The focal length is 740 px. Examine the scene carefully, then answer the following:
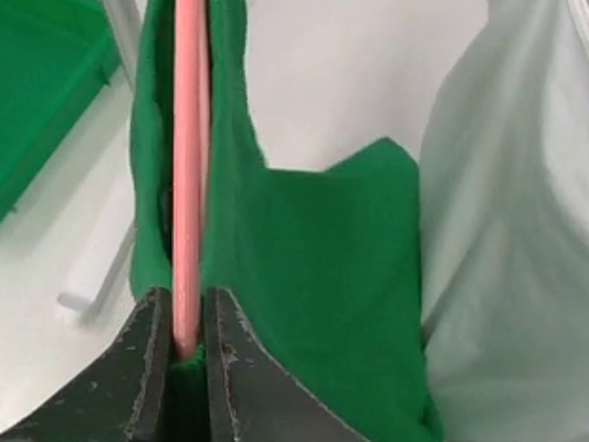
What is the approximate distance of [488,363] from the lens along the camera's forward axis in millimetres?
443

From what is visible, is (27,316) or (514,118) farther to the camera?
(27,316)

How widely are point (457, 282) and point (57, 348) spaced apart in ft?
1.04

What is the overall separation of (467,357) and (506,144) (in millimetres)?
131

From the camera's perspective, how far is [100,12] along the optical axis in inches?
25.42

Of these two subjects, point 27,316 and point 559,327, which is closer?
point 559,327

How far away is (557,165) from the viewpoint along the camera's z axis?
0.37 metres

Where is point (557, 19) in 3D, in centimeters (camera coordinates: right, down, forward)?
(12.7, -9.8, 37.1)

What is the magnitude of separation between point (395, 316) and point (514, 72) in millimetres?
176

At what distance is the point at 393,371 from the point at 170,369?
0.39 metres

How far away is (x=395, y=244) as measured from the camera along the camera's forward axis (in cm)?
51.8

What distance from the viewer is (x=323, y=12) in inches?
28.24

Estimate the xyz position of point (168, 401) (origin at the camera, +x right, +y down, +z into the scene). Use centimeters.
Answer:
(-1.6, 2.2, 9.2)

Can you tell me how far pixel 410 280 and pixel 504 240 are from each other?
0.09 m

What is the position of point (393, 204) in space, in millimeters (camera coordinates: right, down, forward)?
(68, -12, 534)

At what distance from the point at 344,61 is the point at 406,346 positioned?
308 mm

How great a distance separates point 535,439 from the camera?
0.40 metres

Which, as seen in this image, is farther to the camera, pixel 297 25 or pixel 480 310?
pixel 297 25

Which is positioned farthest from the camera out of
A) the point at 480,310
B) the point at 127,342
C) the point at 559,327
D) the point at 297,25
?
the point at 297,25

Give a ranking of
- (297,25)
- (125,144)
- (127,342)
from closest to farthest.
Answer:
(127,342) < (125,144) < (297,25)

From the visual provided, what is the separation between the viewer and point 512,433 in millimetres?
414

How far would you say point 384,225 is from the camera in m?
0.52

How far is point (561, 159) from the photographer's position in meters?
0.37
